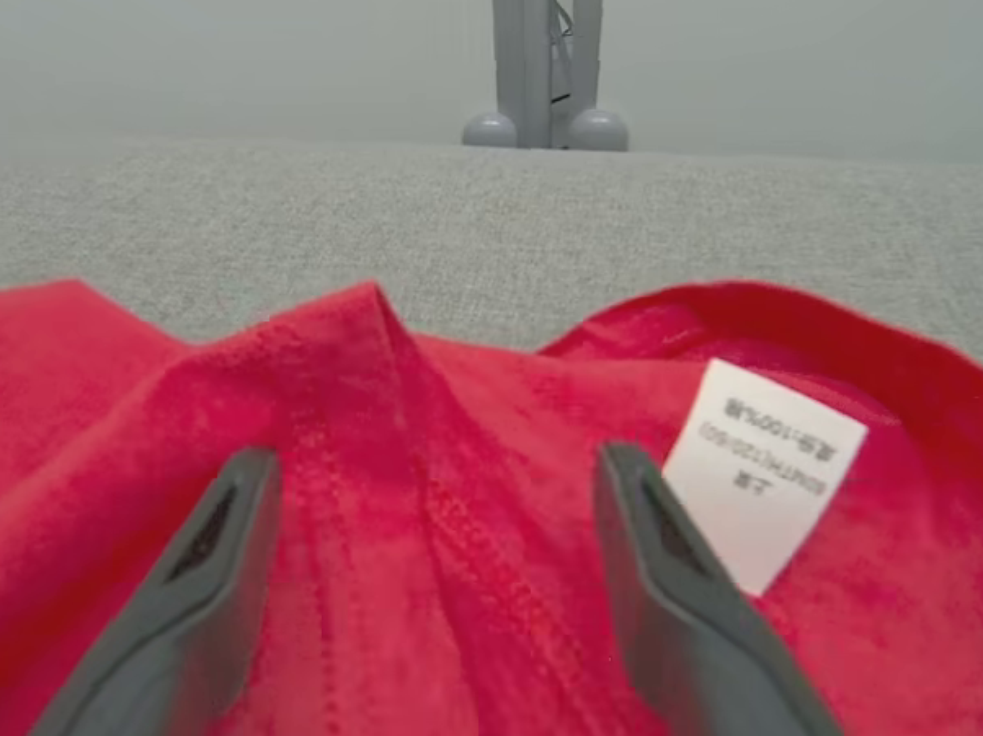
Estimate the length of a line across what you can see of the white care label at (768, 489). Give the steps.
Real span ~ 2.5 cm
Edge pixels: (676, 443), (822, 516)
Span in the image = sqrt((822 - 676)**2 + (516 - 443)**2) = 163 px
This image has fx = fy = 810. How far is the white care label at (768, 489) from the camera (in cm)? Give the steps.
Depth = focal length * real span / span in the image = 810 * 2.5 / 163 = 12.4 cm
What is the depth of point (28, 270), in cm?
22.8
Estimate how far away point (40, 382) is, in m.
0.135
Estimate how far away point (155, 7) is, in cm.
55.1
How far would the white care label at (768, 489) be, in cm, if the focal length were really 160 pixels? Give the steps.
Depth = focal length * real span / span in the image = 160 * 2.5 / 163 = 2.5 cm
